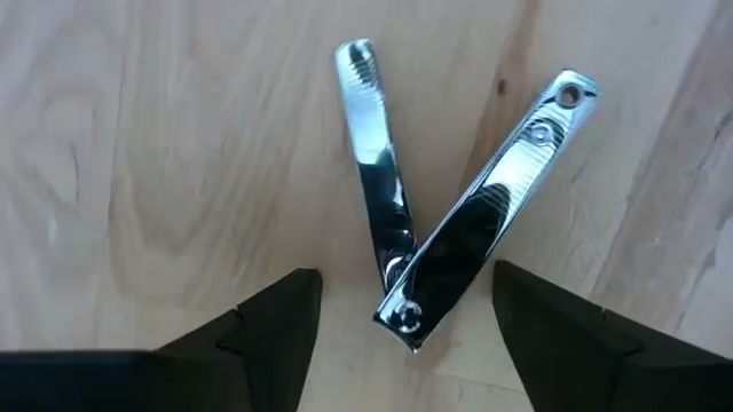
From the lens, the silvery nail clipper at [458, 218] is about 3.6 inches away.
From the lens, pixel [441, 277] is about 3.7 inches away.
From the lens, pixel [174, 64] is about 3.4 inches away.
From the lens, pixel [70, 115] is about 3.5 inches away.
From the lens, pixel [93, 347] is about 4.2 inches away.
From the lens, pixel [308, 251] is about 3.9 inches away.
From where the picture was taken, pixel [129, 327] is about 4.1 inches away.
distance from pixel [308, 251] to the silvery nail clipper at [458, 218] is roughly 1.6 inches
